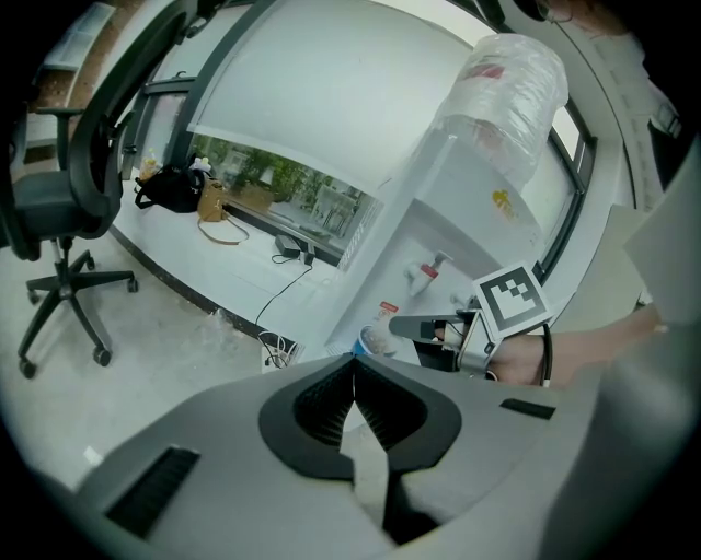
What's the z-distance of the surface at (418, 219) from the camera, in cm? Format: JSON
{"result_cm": 21.1}

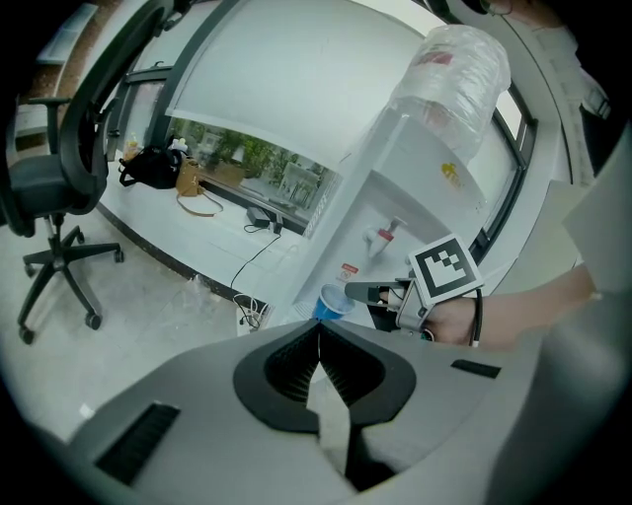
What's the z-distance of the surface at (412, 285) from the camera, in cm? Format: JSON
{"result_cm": 14.8}

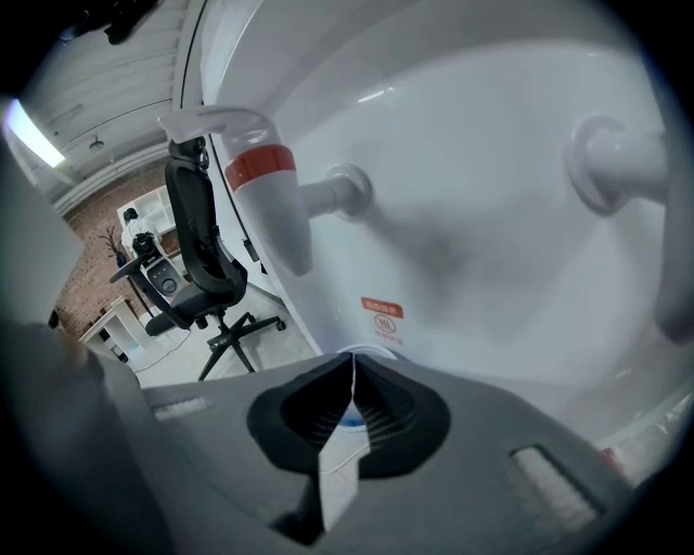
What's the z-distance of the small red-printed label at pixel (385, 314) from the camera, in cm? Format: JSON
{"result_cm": 11.5}

